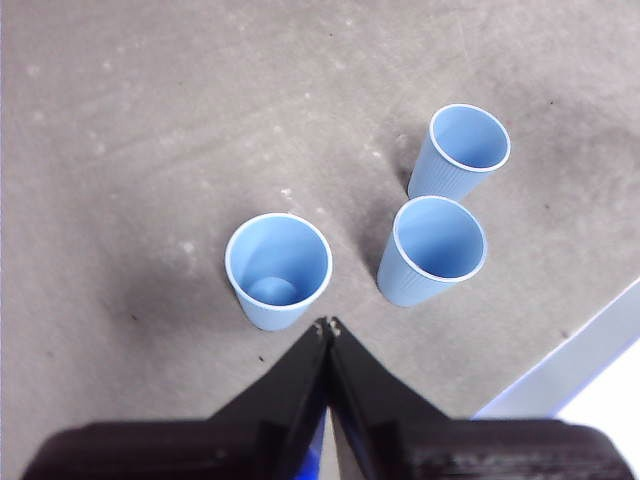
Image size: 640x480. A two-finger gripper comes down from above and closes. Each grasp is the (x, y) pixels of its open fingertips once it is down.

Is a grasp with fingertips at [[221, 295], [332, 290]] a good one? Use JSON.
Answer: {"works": true}

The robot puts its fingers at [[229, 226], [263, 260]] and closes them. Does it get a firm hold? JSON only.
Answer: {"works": true}

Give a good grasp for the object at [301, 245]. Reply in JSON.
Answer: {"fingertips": [[220, 278], [329, 285]]}

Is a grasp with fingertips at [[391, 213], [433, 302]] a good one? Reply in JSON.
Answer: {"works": true}

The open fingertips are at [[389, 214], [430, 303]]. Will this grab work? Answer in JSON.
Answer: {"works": true}

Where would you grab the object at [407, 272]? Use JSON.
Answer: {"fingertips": [[391, 214], [474, 278]]}

